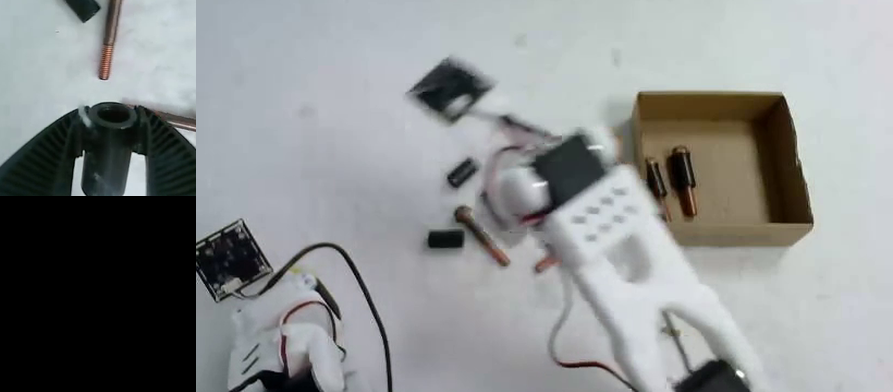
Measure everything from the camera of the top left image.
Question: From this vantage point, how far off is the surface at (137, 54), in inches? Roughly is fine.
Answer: around 10 inches

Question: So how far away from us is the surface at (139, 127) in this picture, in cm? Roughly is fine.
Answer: around 12 centimeters

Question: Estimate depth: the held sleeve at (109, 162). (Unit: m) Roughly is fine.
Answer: around 0.12 meters

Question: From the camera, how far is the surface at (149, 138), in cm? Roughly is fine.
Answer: around 11 centimeters

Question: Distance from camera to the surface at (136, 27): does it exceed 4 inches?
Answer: yep

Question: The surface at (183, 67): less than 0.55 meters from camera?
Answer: yep

